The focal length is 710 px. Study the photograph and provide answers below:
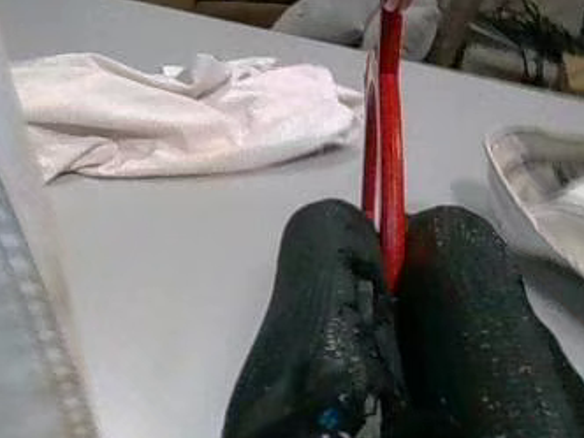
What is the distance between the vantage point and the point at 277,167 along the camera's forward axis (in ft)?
1.732

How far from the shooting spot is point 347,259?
0.249 ft

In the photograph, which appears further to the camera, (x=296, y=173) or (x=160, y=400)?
(x=296, y=173)

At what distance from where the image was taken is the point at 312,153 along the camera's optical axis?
55.8 cm

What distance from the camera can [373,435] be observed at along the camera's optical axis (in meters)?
0.061

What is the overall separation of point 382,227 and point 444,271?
0.014 meters

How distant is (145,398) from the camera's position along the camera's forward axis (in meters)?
0.313

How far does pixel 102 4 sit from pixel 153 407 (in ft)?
2.281

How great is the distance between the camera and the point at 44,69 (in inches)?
18.21

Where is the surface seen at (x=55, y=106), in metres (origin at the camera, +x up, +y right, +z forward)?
(0.072, -0.150, 0.452)

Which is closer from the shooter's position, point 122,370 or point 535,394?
point 535,394

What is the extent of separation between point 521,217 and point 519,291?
1.184 feet

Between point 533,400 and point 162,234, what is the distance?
1.246 ft

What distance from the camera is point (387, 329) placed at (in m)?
0.070

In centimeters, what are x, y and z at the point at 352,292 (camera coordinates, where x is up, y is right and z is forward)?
(-0.7, 0.6, 7.1)

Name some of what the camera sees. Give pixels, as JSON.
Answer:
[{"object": "red wire", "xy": [393, 36]}]

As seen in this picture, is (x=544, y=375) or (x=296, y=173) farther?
(x=296, y=173)

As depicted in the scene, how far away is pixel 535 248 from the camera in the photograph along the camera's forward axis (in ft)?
1.369
